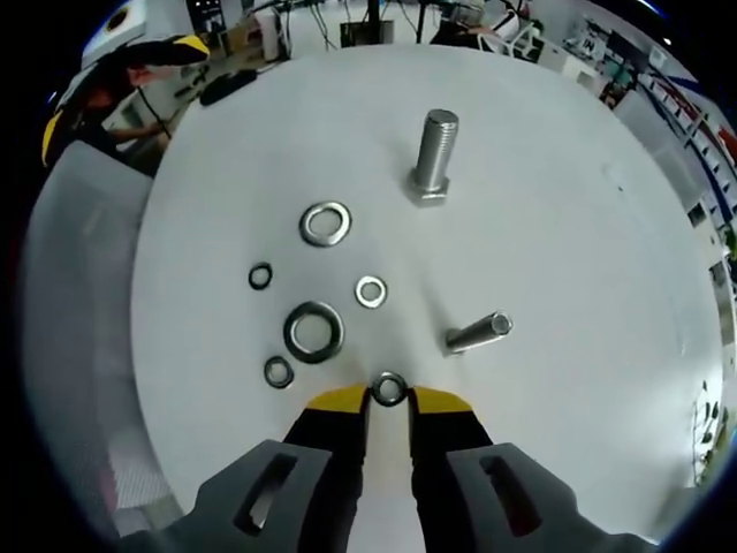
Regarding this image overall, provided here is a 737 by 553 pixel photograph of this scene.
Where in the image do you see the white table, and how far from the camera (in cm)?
(220,151), 19.4 cm

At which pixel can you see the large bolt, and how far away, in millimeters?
[432, 156], 128 millimeters

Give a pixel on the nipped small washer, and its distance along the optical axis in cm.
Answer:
[390, 388], 12.1 cm

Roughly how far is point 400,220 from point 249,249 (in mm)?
104

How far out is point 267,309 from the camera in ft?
0.45

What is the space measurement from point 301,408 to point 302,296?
0.212 ft

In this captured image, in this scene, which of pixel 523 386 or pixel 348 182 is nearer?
pixel 523 386

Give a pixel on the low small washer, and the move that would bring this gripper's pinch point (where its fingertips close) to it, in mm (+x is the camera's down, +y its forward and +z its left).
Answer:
(278, 371), offset (-11, -3, 61)

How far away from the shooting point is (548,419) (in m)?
0.11

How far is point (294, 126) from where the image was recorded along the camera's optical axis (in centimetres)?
20.1

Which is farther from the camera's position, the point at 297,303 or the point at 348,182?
the point at 348,182

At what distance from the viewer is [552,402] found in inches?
4.48

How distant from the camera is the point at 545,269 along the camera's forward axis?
14.6 cm

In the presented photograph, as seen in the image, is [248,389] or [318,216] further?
[318,216]

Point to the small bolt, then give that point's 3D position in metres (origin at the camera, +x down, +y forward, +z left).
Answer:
(478,332), at (0.019, 0.087, -0.038)

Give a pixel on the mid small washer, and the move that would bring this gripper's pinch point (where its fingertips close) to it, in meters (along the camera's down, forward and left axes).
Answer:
(371, 292), offset (-0.056, 0.014, 0.008)

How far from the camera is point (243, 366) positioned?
123 mm

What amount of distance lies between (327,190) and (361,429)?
152mm

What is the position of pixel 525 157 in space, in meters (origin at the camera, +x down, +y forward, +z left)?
(-0.125, 0.190, -0.148)

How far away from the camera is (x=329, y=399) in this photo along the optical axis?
9.3cm

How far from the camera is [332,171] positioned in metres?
0.17

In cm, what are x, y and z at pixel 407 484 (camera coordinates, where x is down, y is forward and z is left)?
(11.2, 10.0, -1.6)

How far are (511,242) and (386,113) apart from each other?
0.17m
